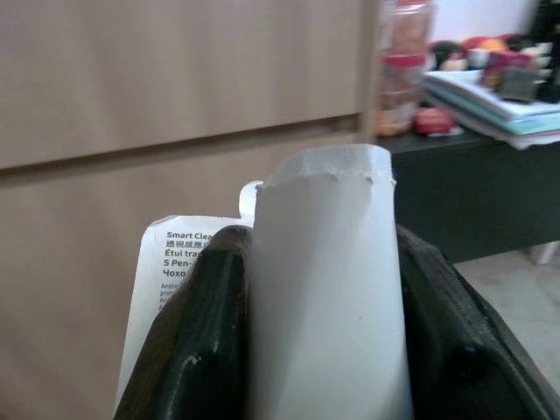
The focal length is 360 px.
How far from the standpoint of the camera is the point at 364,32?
0.324 metres

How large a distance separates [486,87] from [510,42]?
0.323 m

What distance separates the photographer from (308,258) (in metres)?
0.062

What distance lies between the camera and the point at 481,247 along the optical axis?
827mm

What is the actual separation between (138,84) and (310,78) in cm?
15.5

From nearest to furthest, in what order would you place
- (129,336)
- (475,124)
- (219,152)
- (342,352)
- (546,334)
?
(342,352) → (129,336) → (219,152) → (475,124) → (546,334)

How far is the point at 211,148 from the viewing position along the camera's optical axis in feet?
1.149

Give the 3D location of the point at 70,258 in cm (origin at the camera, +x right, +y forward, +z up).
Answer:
(-23.4, 37.9, -5.4)

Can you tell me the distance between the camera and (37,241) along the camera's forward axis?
0.358 m

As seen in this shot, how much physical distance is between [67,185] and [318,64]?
0.870 feet

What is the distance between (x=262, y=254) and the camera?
0.069 meters

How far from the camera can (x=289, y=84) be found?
333 mm

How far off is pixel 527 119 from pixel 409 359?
702mm

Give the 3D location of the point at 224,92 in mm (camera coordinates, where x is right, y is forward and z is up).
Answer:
(-55, 321, 107)

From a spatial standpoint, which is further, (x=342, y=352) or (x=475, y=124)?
(x=475, y=124)

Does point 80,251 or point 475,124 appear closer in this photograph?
point 80,251

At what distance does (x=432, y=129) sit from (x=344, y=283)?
67.8 cm

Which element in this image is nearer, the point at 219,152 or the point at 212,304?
the point at 212,304

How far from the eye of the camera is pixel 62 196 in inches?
13.30

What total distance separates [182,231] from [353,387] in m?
0.069

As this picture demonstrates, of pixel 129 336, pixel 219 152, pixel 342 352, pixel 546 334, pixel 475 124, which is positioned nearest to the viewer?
pixel 342 352

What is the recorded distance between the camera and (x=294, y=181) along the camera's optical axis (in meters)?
0.069

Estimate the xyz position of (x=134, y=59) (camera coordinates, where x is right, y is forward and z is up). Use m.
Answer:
(-0.124, 0.287, 0.124)
